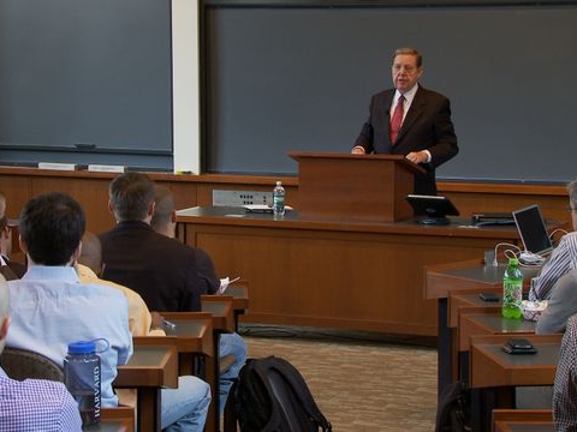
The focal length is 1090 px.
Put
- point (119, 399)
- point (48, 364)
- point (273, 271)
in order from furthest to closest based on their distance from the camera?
point (273, 271) > point (119, 399) > point (48, 364)

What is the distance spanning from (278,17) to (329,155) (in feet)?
8.27

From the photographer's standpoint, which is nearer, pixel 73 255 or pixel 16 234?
pixel 73 255

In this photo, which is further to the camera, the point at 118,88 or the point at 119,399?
the point at 118,88

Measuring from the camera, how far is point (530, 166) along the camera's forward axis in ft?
28.2

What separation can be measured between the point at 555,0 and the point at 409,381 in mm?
3585

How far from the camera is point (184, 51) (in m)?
9.06

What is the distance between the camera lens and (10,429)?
90.4 inches

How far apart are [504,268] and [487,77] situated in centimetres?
342

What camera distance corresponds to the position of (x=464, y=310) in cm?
423

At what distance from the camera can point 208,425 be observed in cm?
444

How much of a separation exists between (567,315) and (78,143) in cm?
646

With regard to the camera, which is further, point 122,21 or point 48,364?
point 122,21

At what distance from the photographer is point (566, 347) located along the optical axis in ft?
8.51

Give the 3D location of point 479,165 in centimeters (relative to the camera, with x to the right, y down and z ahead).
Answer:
(151, -40, 869)

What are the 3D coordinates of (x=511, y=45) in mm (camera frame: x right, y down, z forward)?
(1717, -1319, 8464)

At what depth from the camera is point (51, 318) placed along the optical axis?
2.98 m

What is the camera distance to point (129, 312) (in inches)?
143

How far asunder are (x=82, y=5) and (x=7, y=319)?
7345 mm

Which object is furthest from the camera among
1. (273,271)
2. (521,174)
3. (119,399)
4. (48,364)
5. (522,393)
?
(521,174)

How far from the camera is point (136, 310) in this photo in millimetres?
3659

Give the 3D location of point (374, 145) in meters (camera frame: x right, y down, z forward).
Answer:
(0.57, -0.47, 7.33)

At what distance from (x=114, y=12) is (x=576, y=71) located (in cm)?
383
